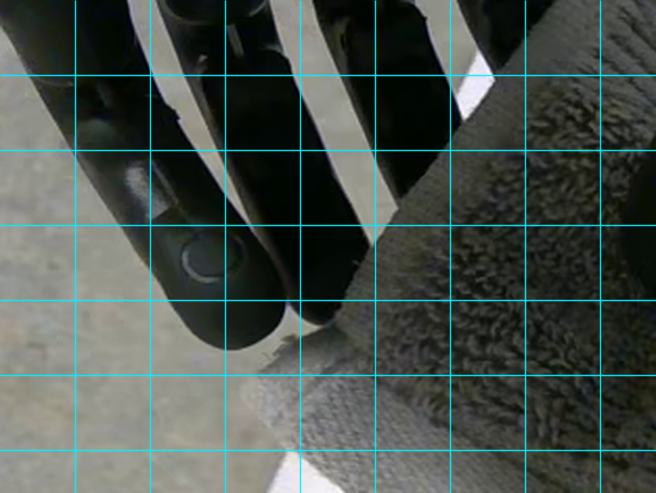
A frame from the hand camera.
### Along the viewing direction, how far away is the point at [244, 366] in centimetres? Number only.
55.7

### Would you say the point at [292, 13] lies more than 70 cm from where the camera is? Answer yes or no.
No

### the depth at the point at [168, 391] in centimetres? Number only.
54.2

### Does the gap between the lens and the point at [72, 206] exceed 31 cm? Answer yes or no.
Yes

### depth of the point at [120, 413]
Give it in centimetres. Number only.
53.1

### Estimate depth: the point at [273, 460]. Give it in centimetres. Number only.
55.5

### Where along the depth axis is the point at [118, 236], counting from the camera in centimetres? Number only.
54.4

